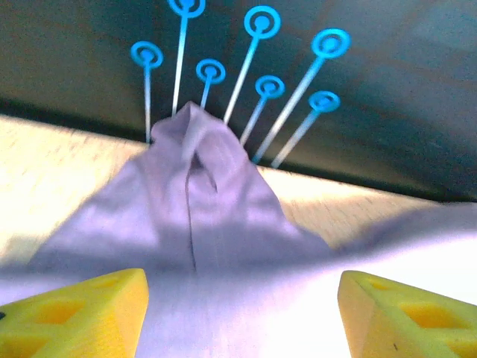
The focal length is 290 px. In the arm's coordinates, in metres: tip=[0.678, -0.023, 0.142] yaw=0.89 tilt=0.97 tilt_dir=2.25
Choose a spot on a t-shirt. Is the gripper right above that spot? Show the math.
T-shirt: pixel (216, 216)
Spot straight below the gripper: (192, 305)
Offset right in the picture ≈ 0.012 m
Offset up in the picture ≈ 0.064 m
Picture right, in the arm's axes = (cos(yaw), sin(yaw)) = (cos(0.89), sin(0.89)) = (0.629, 0.777)
Picture up, in the arm's axes = (-sin(yaw), cos(yaw)) = (-0.777, 0.629)
Move = offset right × picture right + offset up × picture up = 0.012 × (0.629, 0.777) + 0.064 × (-0.777, 0.629) = (-0.042, 0.050) m
Target = tip + move = (0.678, -0.023) + (-0.042, 0.050) = (0.636, 0.027) m
Distance to move = √((-0.042)² + 0.050²) = 0.065 m
Lined up (within 0.02 m)? 0.065 ≥ 0.02, so no
